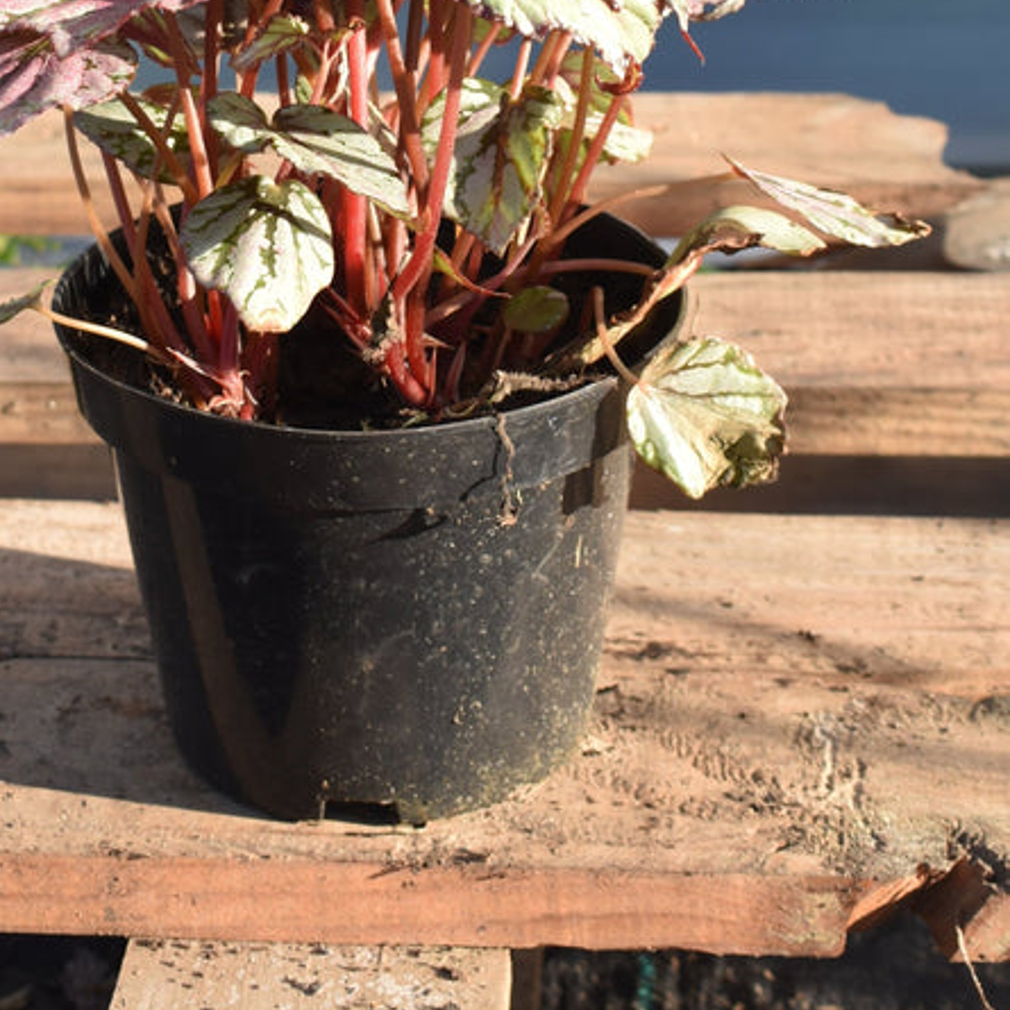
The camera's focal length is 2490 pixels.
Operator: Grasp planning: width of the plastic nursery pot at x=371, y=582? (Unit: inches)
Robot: 5.7 inches.
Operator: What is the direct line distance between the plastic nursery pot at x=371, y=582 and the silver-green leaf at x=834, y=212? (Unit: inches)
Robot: 5.2 inches.
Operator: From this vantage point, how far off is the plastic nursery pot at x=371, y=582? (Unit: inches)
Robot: 22.0 inches.
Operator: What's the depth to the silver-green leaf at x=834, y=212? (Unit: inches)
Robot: 21.5 inches.
